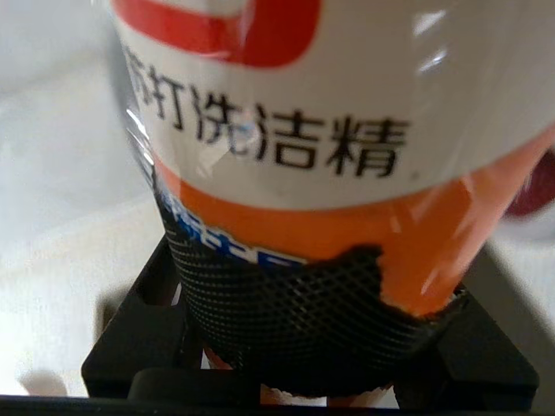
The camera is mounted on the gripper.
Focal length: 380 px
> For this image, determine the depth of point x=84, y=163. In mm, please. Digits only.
477
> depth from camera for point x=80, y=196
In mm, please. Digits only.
515
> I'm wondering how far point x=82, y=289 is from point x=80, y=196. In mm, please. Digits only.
153
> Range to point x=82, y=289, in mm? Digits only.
564
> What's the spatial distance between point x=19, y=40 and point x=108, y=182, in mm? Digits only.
201
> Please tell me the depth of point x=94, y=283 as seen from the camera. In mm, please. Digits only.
565
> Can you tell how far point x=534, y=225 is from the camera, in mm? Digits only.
456
